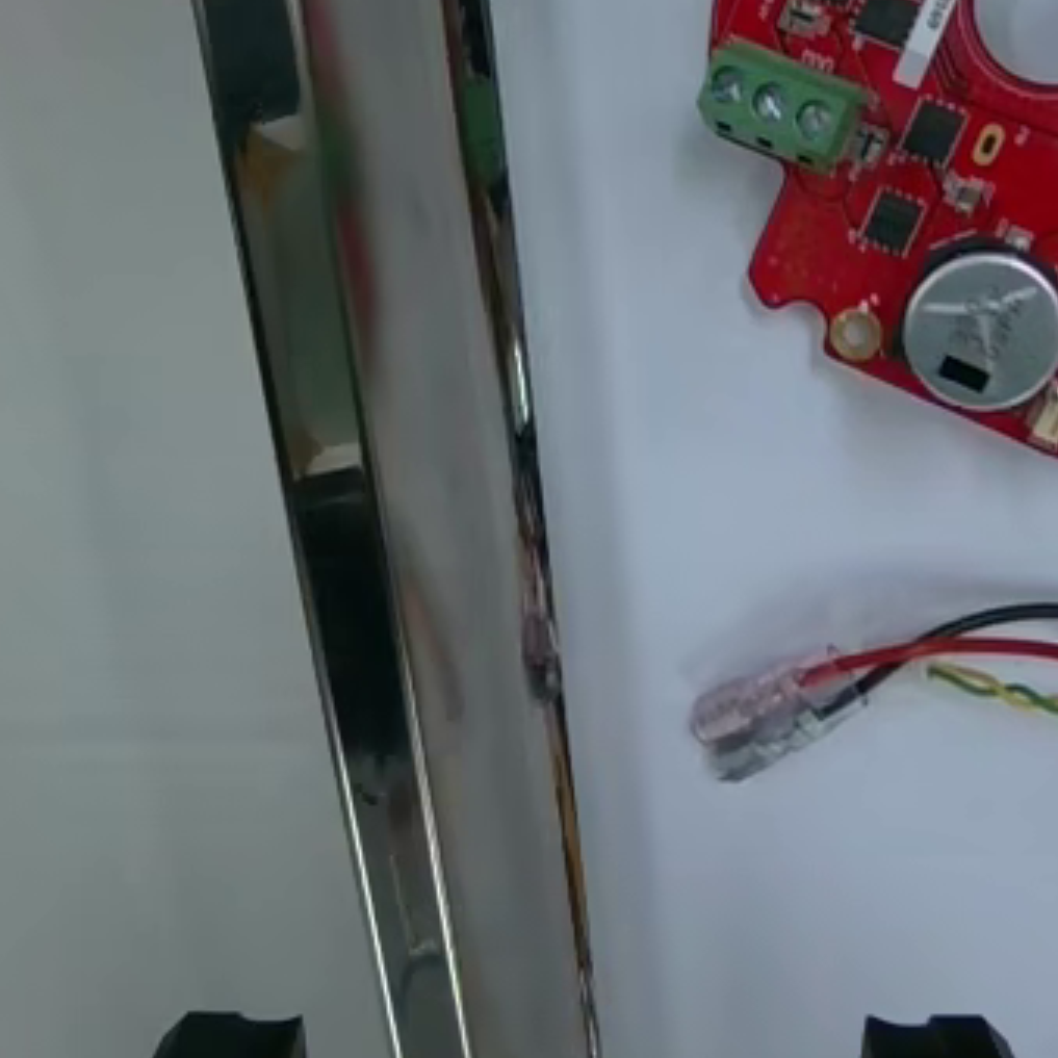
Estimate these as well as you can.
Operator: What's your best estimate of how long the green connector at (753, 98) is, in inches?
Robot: 0.6 inches
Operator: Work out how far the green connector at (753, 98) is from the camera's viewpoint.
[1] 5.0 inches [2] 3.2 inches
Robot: [1] 5.0 inches
